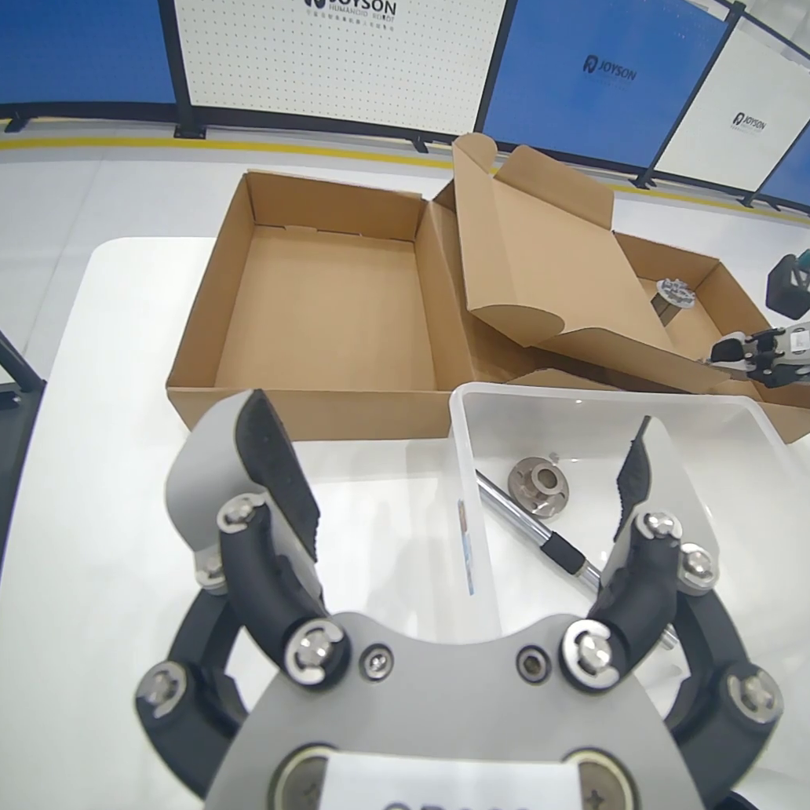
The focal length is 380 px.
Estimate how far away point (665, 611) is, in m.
0.069
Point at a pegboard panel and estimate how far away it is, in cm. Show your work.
Position in the image: (333, 57)
Edges: (184, 69), (488, 69)
Apparent span = 488 - 184 = 304 px
True span ≈ 135.9 cm
Distance from the camera = focal length · true span / apparent span = 380 · 135.9 / 304 = 169.9 cm
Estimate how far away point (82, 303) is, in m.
0.367
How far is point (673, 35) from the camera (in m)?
1.750
